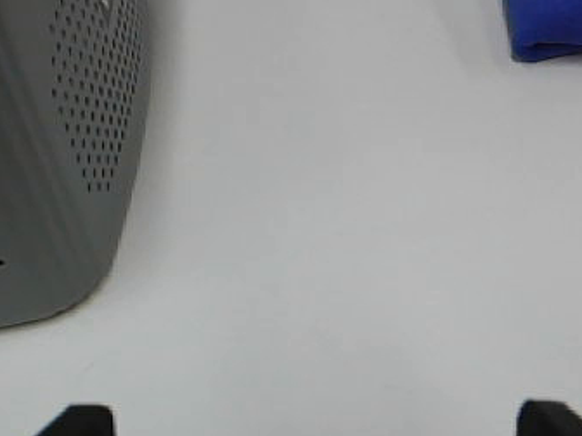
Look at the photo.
**Do you think the spot at pixel <371, 189> or the spot at pixel <18, 32> is closer to the camera? Answer in a sentence.**
That's the spot at pixel <18, 32>.

**Give the depth of the spot at pixel <210, 435> relative to the camera. (Unit: metres) No need to be exact. Tell me briefly.**
About 0.41 m.

**Taking depth into account, what's the distance between the spot at pixel <227, 315> and the spot at pixel <371, 189>? (Unit: metres) No need to be exact. Answer in a sentence.**
It comes to 0.12 m.

**What margin of depth does the spot at pixel <338, 111> have over the spot at pixel <560, 218>? (Unit: metres) No need to be exact. Tell me briefly.**
0.08 m.

**Say the depth of the spot at pixel <111, 151>. (Unit: metres) No need to be exact. Tell me briefly.**
Approximately 0.48 m.

**The spot at pixel <111, 151> and the spot at pixel <210, 435>: distance? (Unit: metres) No need to be exact. Answer in a sentence.**
That's roughly 0.17 m.

**Checking: how far is the spot at pixel <227, 315> from my camera right now? (Unit: metres) No need to be exact. Answer in a sentence.**
It's roughly 0.45 m from the lens.

